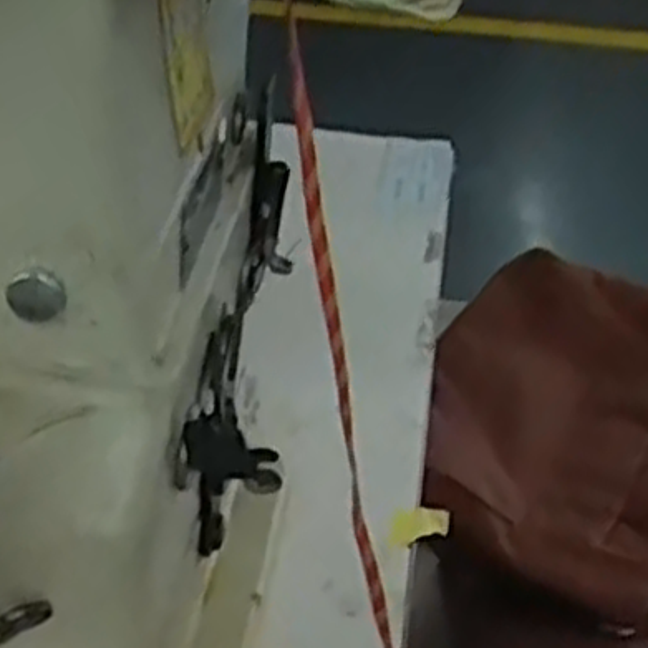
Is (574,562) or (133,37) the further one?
(574,562)

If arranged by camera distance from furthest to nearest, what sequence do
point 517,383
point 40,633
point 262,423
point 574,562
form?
point 517,383 → point 574,562 → point 262,423 → point 40,633

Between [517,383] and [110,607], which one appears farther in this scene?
[517,383]

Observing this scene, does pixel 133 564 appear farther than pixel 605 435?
No

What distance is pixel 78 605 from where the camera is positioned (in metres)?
0.31

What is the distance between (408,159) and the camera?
707 millimetres

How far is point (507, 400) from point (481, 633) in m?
0.16

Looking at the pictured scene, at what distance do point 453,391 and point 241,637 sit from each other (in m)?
0.32

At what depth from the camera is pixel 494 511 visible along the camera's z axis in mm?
655

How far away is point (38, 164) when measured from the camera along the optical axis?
27.4 cm

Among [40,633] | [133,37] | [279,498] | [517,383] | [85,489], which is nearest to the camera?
[133,37]

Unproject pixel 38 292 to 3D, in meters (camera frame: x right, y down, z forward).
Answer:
(-0.070, -0.008, 0.282)

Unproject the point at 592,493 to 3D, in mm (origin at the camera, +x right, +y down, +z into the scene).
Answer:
(150, 95, 666)

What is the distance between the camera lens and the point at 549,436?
0.73 meters

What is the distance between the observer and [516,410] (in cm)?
73.5

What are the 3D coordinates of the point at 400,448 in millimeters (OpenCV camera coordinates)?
(34, 55, 519)

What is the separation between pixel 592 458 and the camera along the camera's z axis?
2.326ft

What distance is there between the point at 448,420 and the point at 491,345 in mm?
81

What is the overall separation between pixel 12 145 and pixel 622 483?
46.8 centimetres

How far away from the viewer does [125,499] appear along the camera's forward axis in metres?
0.30

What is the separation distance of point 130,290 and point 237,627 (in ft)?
0.59

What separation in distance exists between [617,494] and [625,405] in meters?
0.11

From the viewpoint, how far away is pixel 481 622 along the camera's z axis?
0.63m
